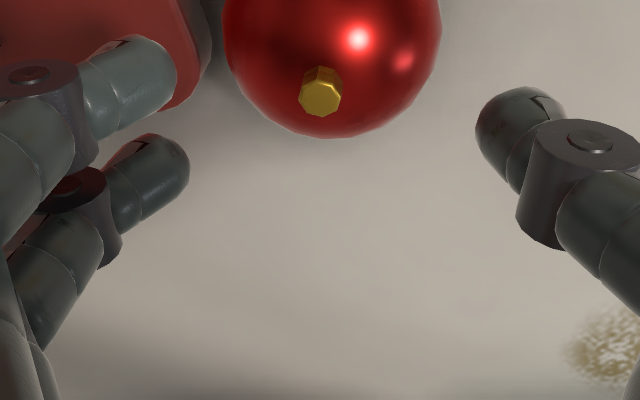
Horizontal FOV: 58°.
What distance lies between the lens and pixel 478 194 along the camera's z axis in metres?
0.226

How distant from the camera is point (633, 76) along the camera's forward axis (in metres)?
0.188

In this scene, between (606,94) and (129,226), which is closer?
(129,226)

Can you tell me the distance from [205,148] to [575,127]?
148mm

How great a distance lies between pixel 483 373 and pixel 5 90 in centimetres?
27.2

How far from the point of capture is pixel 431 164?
218 mm

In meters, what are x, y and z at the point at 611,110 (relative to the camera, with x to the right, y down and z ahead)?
(0.099, -0.030, 0.197)

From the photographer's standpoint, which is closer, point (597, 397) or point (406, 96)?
point (406, 96)

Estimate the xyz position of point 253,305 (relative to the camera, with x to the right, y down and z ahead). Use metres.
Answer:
(-0.033, 0.052, 0.283)

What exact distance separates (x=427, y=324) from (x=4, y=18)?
215 mm

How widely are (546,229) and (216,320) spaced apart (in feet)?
0.712

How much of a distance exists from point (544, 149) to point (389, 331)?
7.87 inches

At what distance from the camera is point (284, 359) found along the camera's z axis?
311 mm

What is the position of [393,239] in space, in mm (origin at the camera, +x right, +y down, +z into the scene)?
(31, 17, 246)

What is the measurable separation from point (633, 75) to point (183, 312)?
0.730 ft

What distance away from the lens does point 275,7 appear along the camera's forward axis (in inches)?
5.20

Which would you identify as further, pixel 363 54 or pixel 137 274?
pixel 137 274

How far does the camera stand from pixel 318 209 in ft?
0.782

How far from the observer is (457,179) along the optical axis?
222 mm

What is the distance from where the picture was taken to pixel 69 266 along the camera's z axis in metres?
0.101

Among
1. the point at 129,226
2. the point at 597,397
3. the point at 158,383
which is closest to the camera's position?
the point at 129,226

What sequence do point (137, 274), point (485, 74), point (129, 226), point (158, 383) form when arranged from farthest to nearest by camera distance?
point (158, 383) → point (137, 274) → point (485, 74) → point (129, 226)

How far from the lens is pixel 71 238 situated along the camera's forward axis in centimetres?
10.3
